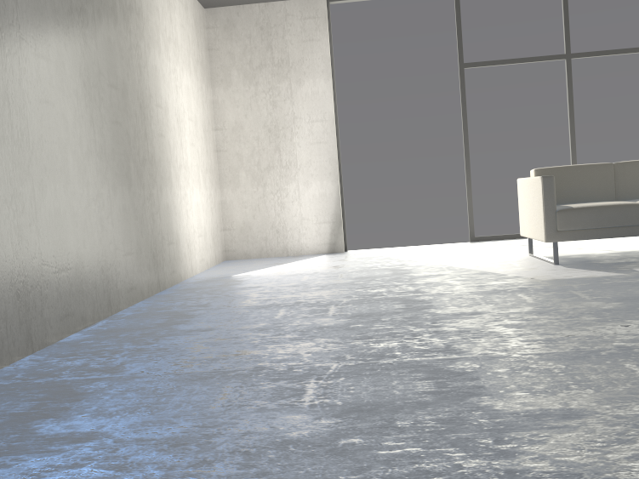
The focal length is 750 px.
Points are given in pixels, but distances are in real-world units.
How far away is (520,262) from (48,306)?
10.9ft

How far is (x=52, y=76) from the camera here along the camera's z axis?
3548mm

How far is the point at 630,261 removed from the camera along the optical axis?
16.1ft

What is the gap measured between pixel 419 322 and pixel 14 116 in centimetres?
191

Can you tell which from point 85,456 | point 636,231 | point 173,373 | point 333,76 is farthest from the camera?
point 333,76

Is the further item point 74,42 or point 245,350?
point 74,42

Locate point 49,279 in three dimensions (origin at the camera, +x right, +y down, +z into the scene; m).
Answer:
(-1.21, 0.18, 3.36)

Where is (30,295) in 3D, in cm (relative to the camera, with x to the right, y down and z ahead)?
(-122, 24, 315)

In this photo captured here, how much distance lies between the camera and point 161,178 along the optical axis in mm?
5364

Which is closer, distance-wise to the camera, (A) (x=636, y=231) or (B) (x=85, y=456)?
(B) (x=85, y=456)

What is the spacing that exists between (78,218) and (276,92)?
398cm

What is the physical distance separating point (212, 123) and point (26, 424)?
5585mm

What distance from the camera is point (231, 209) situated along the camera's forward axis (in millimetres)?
7520

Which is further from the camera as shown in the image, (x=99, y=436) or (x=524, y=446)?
(x=99, y=436)

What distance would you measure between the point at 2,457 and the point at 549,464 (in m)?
1.25

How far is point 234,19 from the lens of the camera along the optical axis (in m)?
7.40

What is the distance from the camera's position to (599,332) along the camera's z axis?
109 inches

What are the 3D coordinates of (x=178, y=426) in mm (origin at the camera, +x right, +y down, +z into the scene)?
(-366, 484, 1940)

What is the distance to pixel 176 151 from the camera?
19.3ft

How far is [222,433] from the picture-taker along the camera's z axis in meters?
1.86

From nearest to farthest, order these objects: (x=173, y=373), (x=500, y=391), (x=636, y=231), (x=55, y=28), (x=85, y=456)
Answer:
(x=85, y=456)
(x=500, y=391)
(x=173, y=373)
(x=55, y=28)
(x=636, y=231)

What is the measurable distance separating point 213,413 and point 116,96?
2.94 m

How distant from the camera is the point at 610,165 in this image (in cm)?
554
